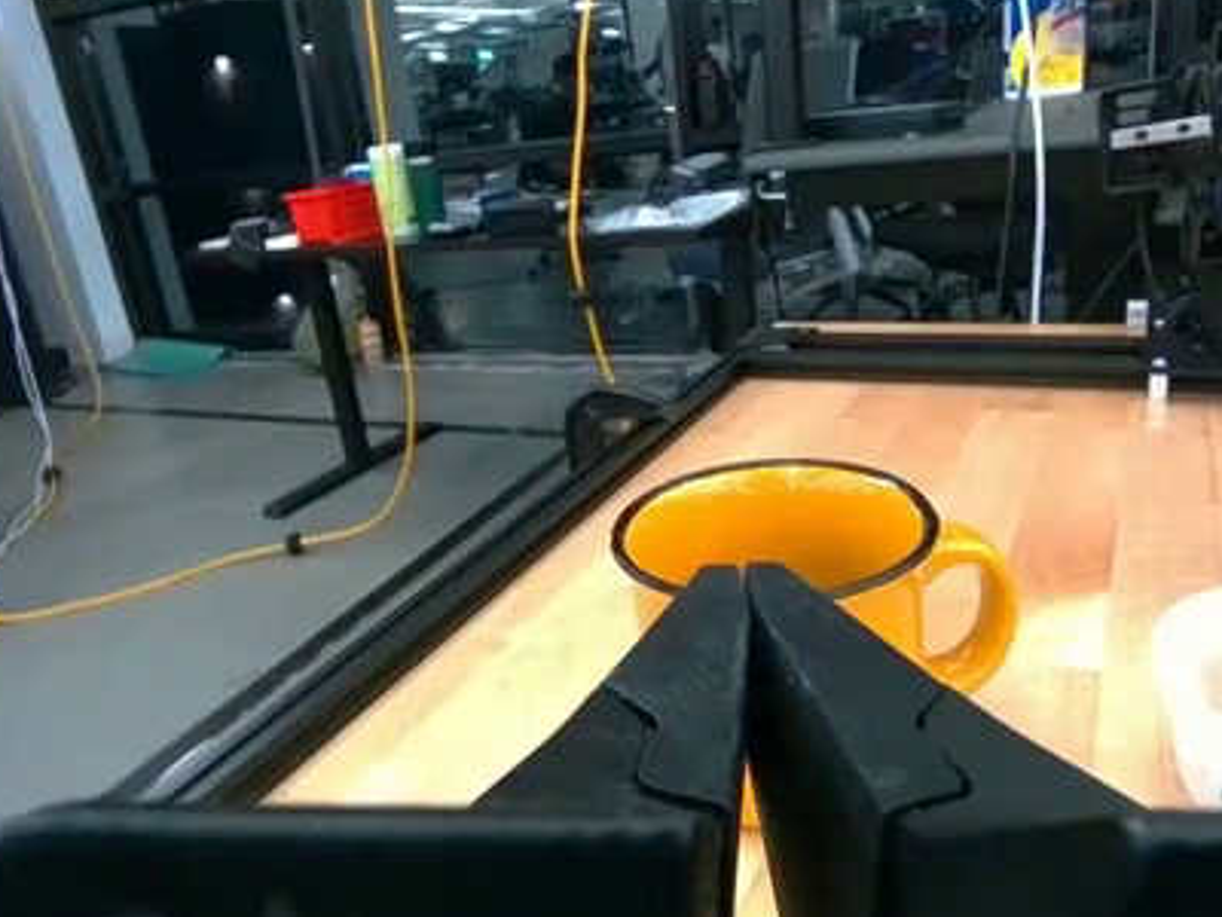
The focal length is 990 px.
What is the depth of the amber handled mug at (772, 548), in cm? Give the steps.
Actual size ~ 14.8 cm
Endpoints: (619, 517), (1016, 599)
Apparent size = sqrt((1016 - 619)**2 + (599 - 517)**2) = 405 px
Depth = focal length * actual size / apparent size = 990 * 14.8 / 405 = 36.2 cm
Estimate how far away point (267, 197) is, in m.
4.197
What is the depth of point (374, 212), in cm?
247.2
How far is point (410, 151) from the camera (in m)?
2.477
